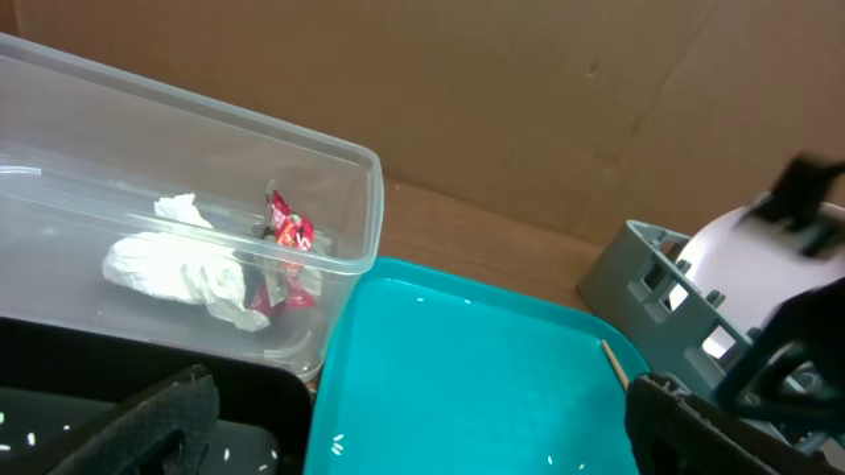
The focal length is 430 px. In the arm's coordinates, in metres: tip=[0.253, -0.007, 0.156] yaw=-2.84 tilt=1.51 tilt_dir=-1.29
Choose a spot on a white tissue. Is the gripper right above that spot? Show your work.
White tissue: pixel (174, 268)
Where the gripper would land: below the picture
Offset right in the picture ≈ -0.124 m
Offset up in the picture ≈ 0.165 m
Picture right, in the arm's axes = (cos(yaw), sin(yaw)) = (cos(-2.84), sin(-2.84)) = (-0.955, -0.297)
Picture up, in the arm's axes = (-sin(yaw), cos(yaw)) = (0.297, -0.955)
Move = offset right * picture right + offset up * picture up = -0.124 * (-0.955, -0.297) + 0.165 * (0.297, -0.955) = (0.167, -0.121) m
Target = tip + move = (0.253, -0.007) + (0.167, -0.121) = (0.420, -0.128) m
Distance to move = sqrt(0.167^2 + (-0.121)^2) = 0.206 m
Lined up (within 0.02 m)? 0.206 >= 0.02, so no
